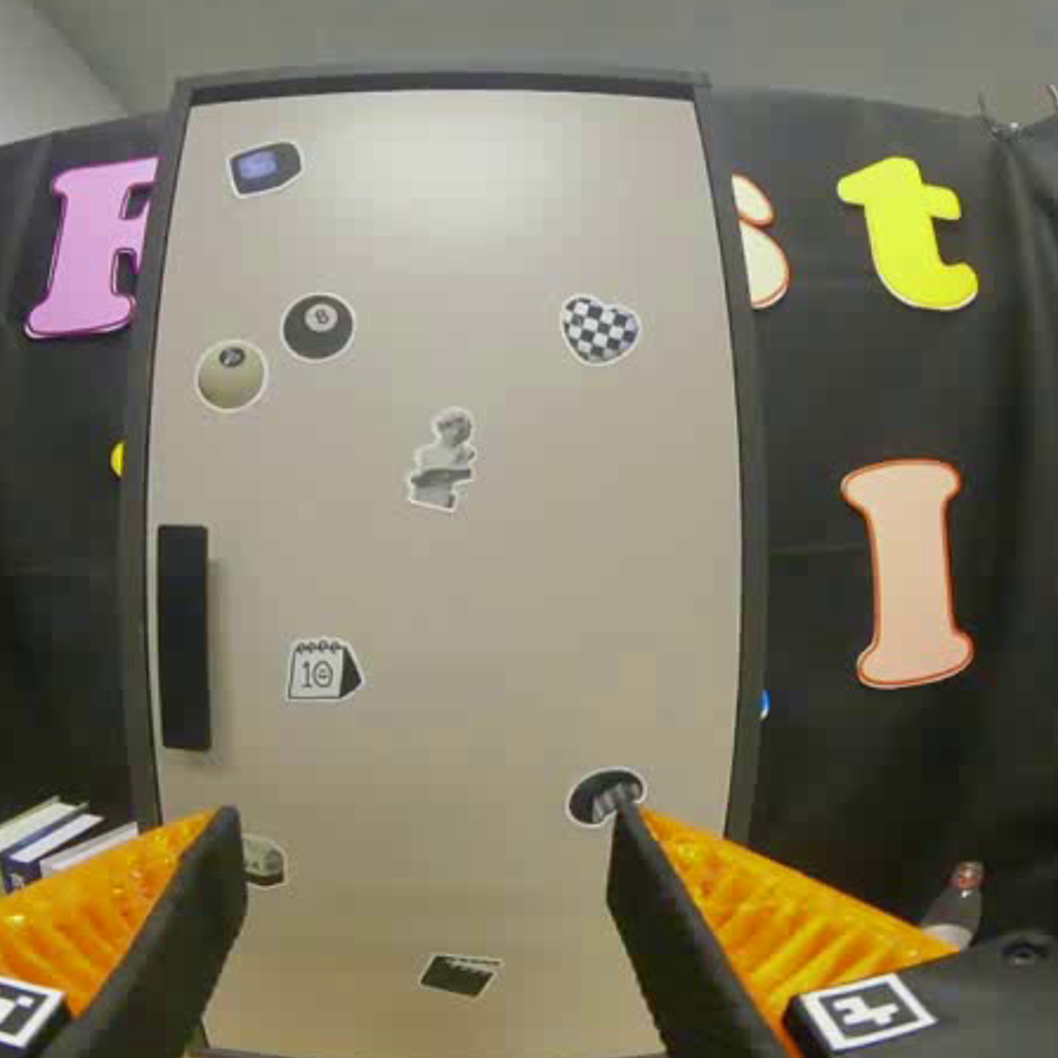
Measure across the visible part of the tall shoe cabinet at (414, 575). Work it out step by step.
Physical size ~ 32.6 cm
Edge pixels: (201, 575), (742, 575)
Size in pixels = 742 - 201 = 541 px
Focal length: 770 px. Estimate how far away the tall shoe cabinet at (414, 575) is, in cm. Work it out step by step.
Depth = focal length * physical size / size in pixels = 770 * 32.6 / 541 = 46.4 cm
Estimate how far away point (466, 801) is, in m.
0.44
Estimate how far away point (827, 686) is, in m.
0.91
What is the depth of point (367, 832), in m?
0.44
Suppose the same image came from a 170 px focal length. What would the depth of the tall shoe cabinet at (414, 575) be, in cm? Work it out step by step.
Depth = focal length * physical size / size in pixels = 170 * 32.6 / 541 = 10.2 cm
